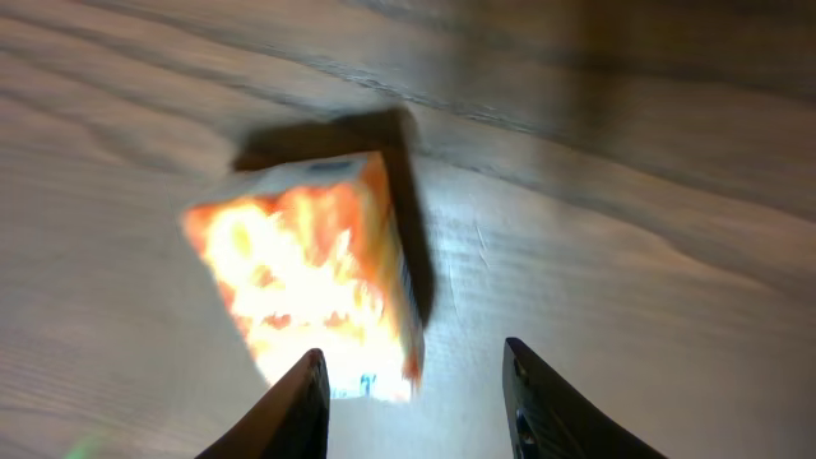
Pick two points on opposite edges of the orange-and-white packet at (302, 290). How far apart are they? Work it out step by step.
Real size ≈ 5.2 cm
Endpoints: (228, 308), (405, 267)
Size in the image = sqrt((405 - 228)^2 + (308 - 267)^2) = 182 px
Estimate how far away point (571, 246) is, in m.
0.12
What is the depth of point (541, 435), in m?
0.07
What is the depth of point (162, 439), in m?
0.24
